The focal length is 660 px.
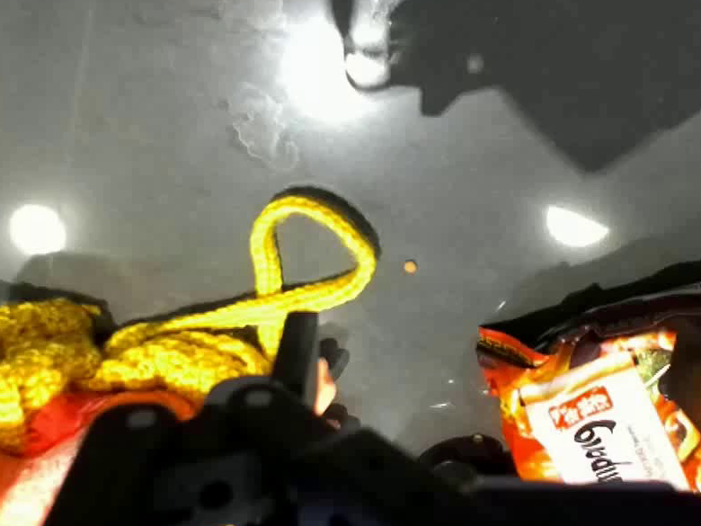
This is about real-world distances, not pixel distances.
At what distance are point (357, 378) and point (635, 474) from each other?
148 millimetres

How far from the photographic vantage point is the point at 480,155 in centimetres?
30.0

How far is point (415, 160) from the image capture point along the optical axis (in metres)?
0.305

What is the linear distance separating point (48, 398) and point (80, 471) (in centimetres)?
25.1

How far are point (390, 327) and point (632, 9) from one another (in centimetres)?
18.5

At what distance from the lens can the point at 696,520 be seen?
3.45 inches

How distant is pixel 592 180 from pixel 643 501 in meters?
0.230

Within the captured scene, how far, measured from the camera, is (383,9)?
278 mm

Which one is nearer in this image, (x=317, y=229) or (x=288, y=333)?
(x=288, y=333)

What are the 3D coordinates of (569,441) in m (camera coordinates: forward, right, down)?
(0.310, 0.105, 0.085)

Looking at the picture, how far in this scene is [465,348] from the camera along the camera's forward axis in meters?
0.345

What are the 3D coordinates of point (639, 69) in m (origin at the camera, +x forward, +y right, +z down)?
(0.277, 0.123, -0.082)

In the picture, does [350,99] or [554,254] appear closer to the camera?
[350,99]

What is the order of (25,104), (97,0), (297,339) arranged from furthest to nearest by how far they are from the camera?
1. (25,104)
2. (97,0)
3. (297,339)

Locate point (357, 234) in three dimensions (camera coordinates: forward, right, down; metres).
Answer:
(0.317, 0.003, -0.014)

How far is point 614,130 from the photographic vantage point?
0.289m

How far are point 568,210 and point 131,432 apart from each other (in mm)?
250

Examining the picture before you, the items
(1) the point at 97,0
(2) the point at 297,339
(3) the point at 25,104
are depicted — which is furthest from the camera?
(3) the point at 25,104

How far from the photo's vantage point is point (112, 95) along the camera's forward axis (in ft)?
1.014

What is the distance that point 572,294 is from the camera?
325mm

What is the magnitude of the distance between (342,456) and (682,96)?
0.839ft

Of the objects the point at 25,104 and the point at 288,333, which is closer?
the point at 288,333

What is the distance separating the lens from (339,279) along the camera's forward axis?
1.090 ft
